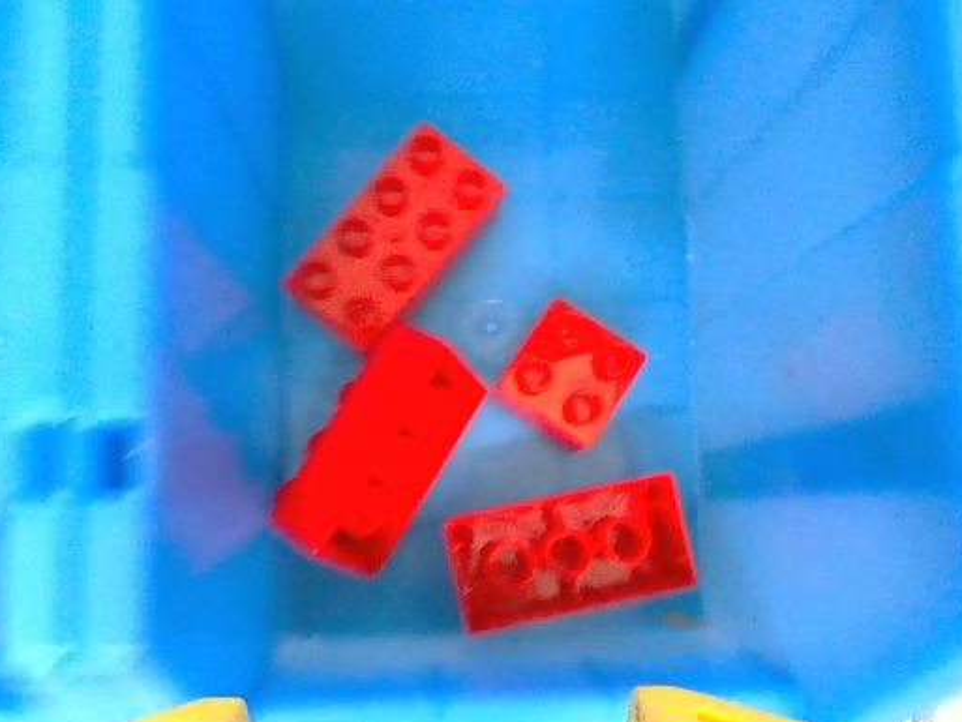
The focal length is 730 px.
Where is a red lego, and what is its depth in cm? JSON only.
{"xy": [430, 197], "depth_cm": 21.0}
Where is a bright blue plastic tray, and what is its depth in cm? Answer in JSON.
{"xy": [79, 379], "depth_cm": 11.3}
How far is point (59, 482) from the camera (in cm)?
11.2
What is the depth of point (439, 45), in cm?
23.4
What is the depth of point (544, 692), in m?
0.170
